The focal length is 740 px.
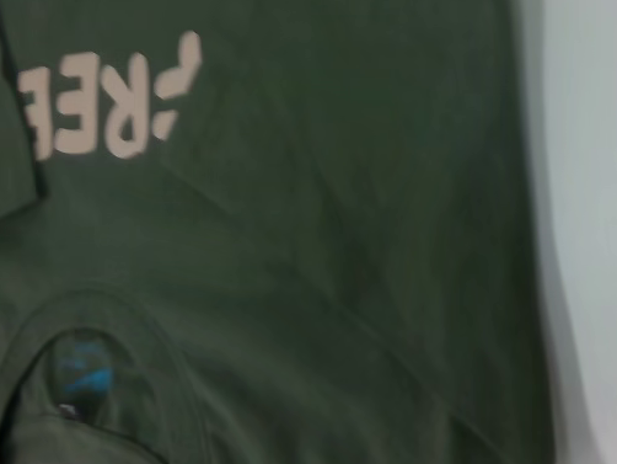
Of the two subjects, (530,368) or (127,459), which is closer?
(530,368)

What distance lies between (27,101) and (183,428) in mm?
212

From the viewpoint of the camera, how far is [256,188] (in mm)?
327

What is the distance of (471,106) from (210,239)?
0.471ft

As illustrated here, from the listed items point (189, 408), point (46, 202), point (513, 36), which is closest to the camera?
point (513, 36)

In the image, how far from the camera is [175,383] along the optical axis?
1.187 feet

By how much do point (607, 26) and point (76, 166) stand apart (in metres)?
0.282

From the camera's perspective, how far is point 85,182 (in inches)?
16.06

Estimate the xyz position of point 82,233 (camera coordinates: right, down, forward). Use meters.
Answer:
(-0.123, 0.001, 0.410)

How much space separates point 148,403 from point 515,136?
223 millimetres

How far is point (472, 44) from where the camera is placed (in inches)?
10.65

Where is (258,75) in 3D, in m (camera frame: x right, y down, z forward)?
(-0.022, -0.069, 0.328)

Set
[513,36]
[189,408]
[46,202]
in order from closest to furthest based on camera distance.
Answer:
[513,36] < [189,408] < [46,202]

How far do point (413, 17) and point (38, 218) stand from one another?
250 millimetres

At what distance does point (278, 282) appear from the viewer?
0.332 metres

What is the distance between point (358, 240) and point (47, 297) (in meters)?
0.208

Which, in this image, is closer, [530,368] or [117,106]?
[530,368]

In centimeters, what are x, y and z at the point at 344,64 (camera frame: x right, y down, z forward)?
(1.5, -6.9, 30.4)

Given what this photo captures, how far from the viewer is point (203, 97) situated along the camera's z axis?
0.349 m

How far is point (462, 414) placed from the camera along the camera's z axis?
27.6 cm

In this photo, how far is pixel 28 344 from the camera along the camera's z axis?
426mm

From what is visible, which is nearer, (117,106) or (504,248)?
(504,248)

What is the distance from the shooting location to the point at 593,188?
0.250 m
